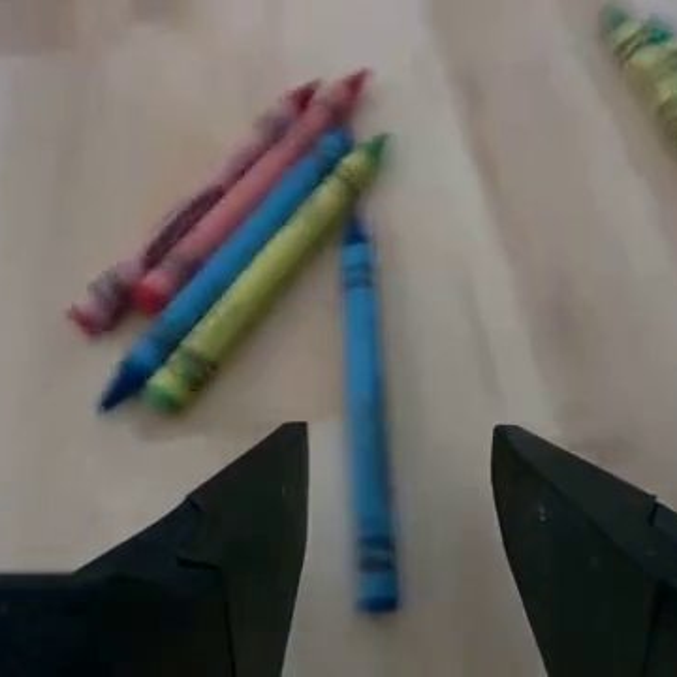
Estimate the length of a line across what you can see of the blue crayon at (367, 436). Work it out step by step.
Physical size ~ 9.0 cm
Endpoints: (352, 215), (380, 614)
Apparent size = sqrt((380 - 352)**2 + (614 - 215)**2) = 400 px
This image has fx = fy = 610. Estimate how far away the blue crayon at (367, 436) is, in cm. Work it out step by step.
Distance from the camera = focal length * physical size / apparent size = 610 * 9.0 / 400 = 13.7 cm
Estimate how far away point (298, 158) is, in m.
0.16
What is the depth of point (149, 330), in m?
0.13
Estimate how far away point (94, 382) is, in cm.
13.4
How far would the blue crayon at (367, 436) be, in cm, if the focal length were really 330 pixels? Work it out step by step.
Distance from the camera = focal length * physical size / apparent size = 330 * 9.0 / 400 = 7.4 cm
